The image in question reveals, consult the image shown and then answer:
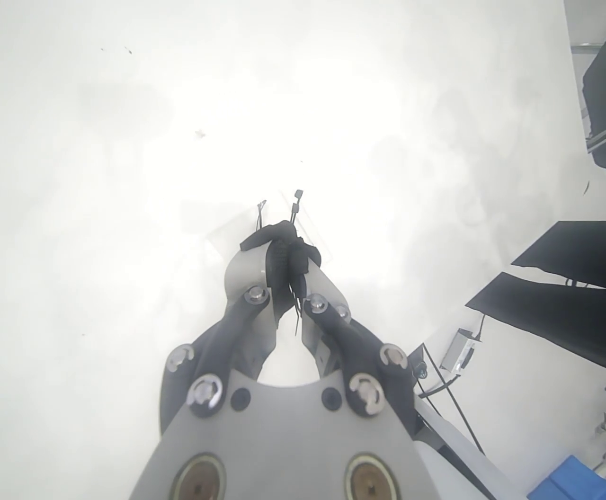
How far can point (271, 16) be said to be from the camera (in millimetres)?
206

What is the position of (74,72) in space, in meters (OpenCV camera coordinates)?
(-0.185, -0.150, 0.180)

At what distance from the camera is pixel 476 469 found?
0.310 meters

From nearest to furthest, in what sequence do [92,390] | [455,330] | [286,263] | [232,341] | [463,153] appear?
[232,341] < [286,263] < [92,390] < [463,153] < [455,330]

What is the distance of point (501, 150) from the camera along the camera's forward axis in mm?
302

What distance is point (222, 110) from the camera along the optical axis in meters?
0.212

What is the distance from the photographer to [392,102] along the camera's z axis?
25.2 cm

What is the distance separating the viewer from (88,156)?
0.192 meters

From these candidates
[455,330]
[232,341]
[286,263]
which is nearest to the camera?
[232,341]

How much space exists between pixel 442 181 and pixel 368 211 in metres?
0.118

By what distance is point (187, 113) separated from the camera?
20.5 centimetres

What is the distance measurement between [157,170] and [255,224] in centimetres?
10.9

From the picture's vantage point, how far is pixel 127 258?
0.215m

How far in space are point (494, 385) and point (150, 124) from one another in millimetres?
2417

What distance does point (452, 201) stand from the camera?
0.985 ft

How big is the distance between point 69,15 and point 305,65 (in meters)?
0.202

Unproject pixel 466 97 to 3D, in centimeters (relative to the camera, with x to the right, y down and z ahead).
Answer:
(22.7, -19.5, 27.3)

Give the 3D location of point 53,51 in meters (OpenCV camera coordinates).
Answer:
(-0.197, -0.162, 0.174)

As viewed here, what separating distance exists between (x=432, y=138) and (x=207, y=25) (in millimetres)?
279

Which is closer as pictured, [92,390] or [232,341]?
[232,341]

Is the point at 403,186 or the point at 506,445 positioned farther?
the point at 506,445

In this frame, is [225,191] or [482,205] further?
[482,205]

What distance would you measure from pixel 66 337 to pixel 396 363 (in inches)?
11.99
